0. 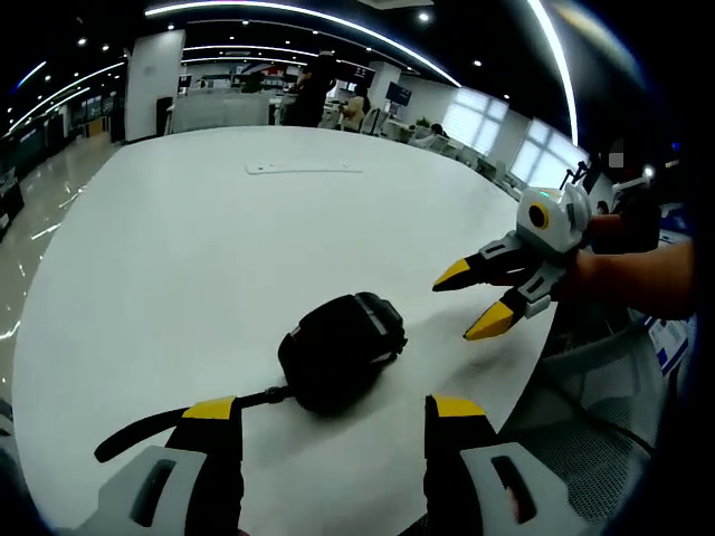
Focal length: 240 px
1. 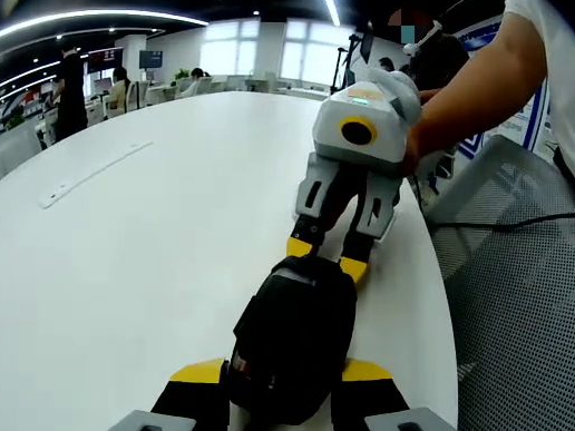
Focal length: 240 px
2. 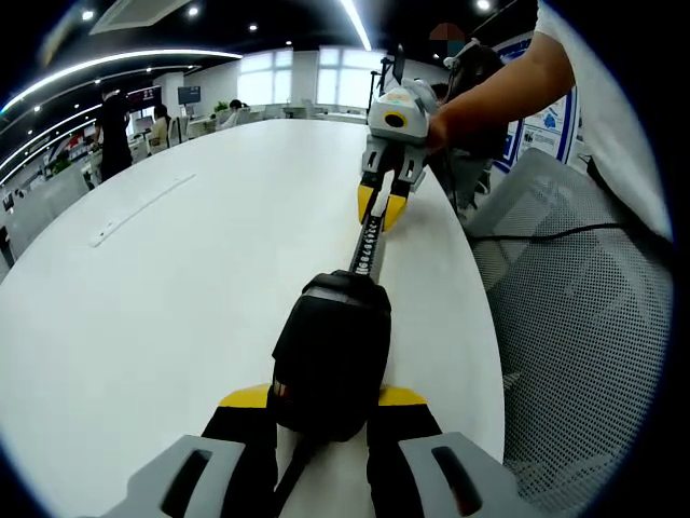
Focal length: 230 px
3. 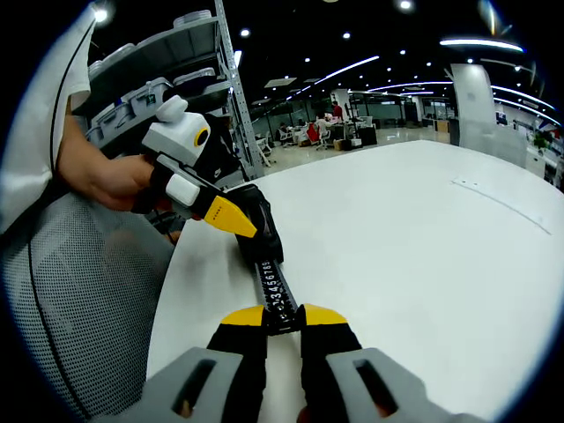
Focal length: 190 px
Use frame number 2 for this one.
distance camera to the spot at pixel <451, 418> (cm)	12.7
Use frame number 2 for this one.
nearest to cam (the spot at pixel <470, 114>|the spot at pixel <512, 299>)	spot at pixel <512, 299>
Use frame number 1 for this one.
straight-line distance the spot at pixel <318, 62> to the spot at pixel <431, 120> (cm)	525.7
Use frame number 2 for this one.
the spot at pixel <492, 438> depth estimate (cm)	10.8
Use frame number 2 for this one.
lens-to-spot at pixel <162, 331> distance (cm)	16.0
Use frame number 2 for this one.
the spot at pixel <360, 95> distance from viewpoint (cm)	383.0
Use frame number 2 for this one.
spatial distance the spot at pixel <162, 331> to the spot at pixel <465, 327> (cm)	28.2
